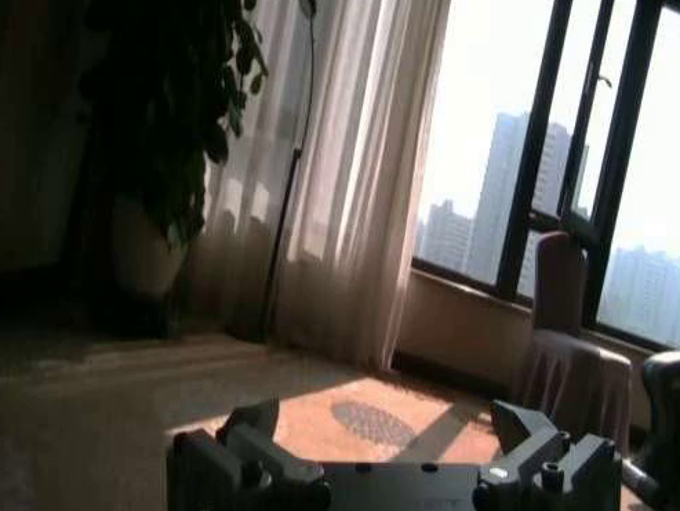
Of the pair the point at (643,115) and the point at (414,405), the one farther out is the point at (643,115).
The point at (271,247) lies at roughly 2.61 m from the camera.
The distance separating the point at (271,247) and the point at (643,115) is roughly 2.57 m.
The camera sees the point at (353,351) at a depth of 2.54 m.
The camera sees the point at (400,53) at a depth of 2.58 m.
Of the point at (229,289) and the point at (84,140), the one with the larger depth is the point at (229,289).
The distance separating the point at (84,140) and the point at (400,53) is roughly 1.66 m.
